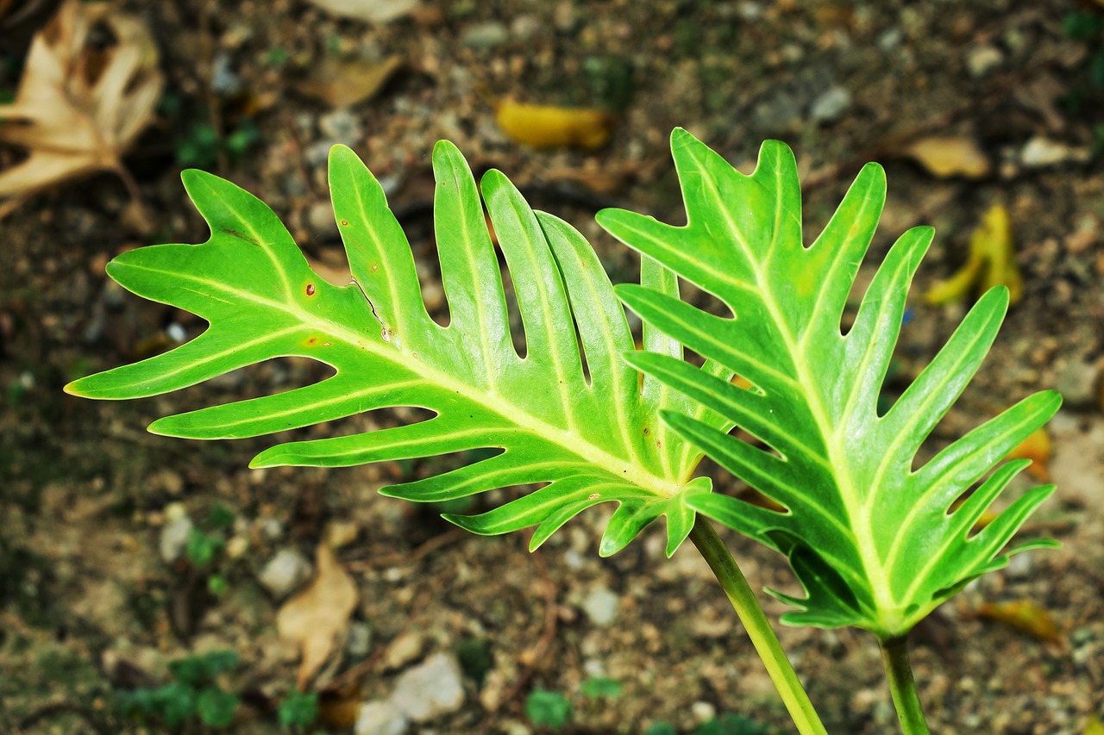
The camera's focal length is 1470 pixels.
Operator: Looking at this photo, is the fallen leaf fragment at (318, 613) or the spot at (184, 21) farther from where the picture was taken?
A) the spot at (184, 21) B) the fallen leaf fragment at (318, 613)
Robot: A
Operator: What's the depth of the small green plant at (185, 694) in this frame?
A) 65.1 cm B) 104.8 cm
Robot: B
Operator: From the camera, how far is the spot at (772, 480)?
A) 65.8 cm B) 107.7 cm C) 40.2 cm
Robot: A
Operator: Order the leaf midrib at (454, 383) and the pebble at (429, 688) by distance to the camera: which is closest?
A) the pebble B) the leaf midrib
Robot: B
Operator: Is the spot at (917, 43) farther from the camera than the spot at (807, 394)?
A) No B) Yes
Robot: B
